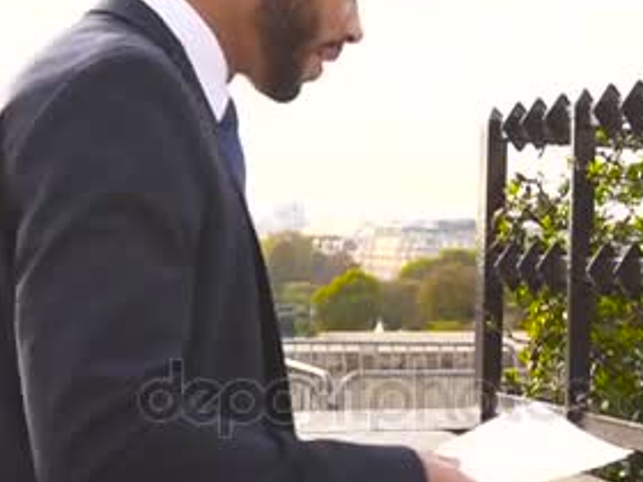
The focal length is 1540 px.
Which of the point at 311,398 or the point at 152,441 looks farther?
the point at 311,398

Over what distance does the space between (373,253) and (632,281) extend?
21.4 feet

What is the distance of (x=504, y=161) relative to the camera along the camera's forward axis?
3.90m

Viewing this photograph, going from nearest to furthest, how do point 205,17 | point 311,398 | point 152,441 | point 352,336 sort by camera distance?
point 152,441 < point 205,17 < point 311,398 < point 352,336

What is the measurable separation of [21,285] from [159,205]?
0.43ft

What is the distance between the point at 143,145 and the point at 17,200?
121 mm

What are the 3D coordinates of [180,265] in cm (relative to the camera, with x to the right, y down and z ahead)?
(-11, 2, 124)

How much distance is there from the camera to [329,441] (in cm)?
134

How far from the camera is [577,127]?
345 centimetres

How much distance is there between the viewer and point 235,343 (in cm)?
135

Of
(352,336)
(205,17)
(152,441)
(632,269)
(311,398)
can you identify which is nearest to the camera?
(152,441)

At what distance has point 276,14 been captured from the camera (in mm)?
1476

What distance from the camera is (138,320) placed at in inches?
47.4

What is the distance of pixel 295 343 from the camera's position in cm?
1179

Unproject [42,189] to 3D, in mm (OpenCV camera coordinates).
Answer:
(-223, -41, 1238)

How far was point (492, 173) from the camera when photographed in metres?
3.90

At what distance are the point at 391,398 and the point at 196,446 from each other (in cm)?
658

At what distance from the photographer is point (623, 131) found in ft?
11.1

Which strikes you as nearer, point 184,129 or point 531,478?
point 184,129

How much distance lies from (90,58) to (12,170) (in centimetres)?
11

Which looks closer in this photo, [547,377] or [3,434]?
[3,434]

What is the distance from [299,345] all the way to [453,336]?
4.36 feet

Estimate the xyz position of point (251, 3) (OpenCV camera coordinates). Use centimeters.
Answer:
(-7, -23, 148)
